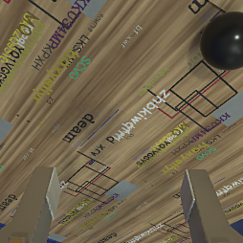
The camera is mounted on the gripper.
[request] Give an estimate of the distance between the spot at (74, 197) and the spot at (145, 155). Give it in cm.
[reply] 10.7
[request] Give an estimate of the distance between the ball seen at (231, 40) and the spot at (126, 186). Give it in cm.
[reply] 19.4
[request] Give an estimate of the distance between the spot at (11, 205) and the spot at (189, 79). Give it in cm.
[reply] 25.2
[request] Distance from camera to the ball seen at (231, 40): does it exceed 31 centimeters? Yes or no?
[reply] No
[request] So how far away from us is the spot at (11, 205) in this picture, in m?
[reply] 0.298
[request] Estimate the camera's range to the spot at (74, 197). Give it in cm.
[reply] 29.2
